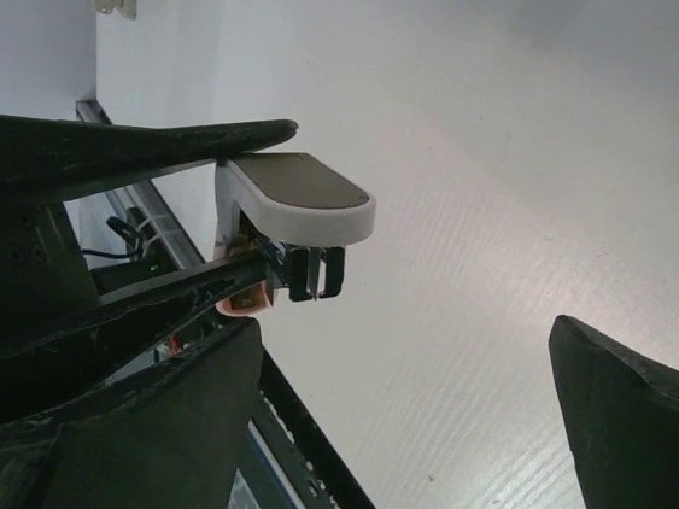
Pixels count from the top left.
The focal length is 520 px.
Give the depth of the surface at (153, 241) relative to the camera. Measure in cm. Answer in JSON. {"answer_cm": 55.8}
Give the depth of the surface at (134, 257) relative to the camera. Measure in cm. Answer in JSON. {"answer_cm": 58.9}
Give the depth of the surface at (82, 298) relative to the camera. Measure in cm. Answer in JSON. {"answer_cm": 16.8}
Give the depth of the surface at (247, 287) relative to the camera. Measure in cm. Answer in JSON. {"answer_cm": 15.1}
